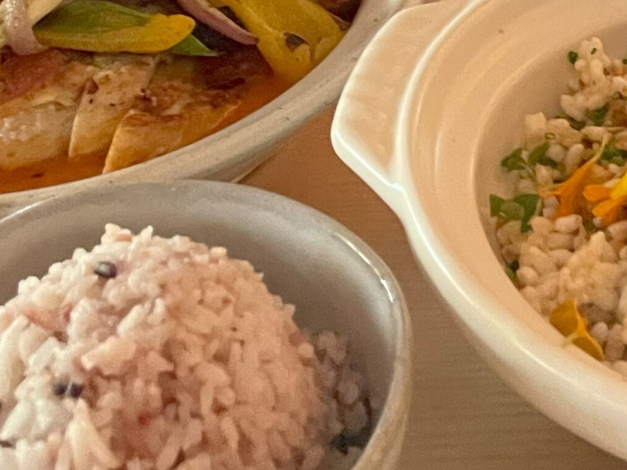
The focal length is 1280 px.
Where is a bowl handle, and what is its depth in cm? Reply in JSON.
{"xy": [386, 96], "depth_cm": 26.7}
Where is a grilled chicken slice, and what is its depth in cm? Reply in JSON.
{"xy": [170, 115], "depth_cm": 31.6}
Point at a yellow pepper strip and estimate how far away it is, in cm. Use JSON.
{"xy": [257, 4], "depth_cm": 33.4}
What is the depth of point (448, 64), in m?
0.28
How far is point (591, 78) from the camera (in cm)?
29.6
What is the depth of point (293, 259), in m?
0.26
